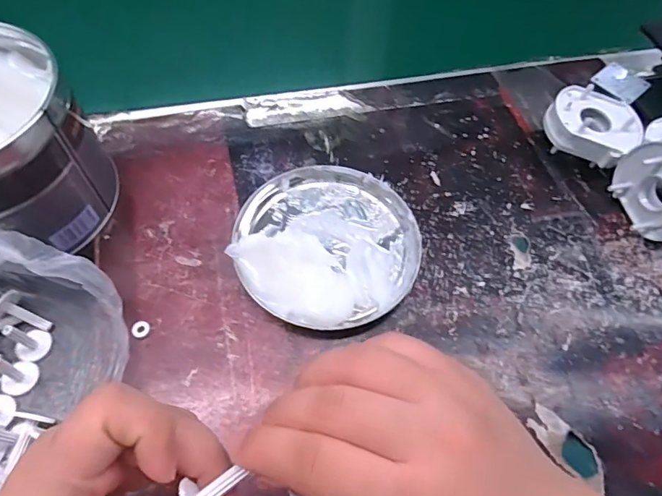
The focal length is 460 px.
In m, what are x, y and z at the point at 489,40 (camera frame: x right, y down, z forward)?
(0.196, -0.256, 0.567)

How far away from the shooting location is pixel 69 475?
0.14 meters

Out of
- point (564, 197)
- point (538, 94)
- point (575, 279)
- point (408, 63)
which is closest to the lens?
point (575, 279)

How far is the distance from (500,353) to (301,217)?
166 millimetres

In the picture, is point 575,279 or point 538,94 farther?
point 538,94

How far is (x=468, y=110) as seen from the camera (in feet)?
1.33

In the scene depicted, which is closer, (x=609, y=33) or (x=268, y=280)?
(x=268, y=280)

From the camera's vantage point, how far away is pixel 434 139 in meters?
0.39

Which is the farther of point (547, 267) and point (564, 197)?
point (564, 197)

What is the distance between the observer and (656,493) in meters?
0.26

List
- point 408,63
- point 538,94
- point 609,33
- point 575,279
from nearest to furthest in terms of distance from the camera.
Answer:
point 575,279 → point 538,94 → point 609,33 → point 408,63

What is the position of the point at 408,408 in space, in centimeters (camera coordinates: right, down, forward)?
(2.5, 5.2, 14.9)

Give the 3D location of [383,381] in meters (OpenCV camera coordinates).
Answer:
(0.018, 0.046, 0.156)

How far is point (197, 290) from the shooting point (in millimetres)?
307

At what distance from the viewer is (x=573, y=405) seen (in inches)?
11.06

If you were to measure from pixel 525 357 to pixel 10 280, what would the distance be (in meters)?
0.33

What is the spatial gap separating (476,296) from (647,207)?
0.15m

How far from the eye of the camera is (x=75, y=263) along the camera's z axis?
0.806 ft

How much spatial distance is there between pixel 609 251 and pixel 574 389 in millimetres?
114

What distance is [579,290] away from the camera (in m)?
0.32

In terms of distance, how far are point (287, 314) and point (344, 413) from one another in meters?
0.14

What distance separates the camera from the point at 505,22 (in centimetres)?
55.5

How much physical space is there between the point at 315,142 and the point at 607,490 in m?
0.31
